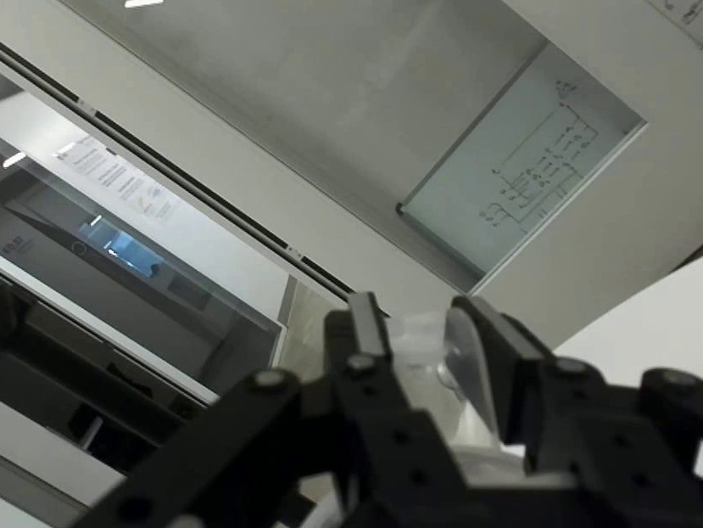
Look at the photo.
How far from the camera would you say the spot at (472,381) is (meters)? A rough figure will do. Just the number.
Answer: 0.17
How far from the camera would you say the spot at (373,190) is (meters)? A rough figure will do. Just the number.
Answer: 1.86
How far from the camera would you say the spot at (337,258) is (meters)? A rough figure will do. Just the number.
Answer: 1.79
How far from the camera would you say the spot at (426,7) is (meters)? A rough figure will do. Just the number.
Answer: 1.63
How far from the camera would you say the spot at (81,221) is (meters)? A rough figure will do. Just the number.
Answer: 3.54
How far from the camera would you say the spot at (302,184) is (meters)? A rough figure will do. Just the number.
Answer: 1.72
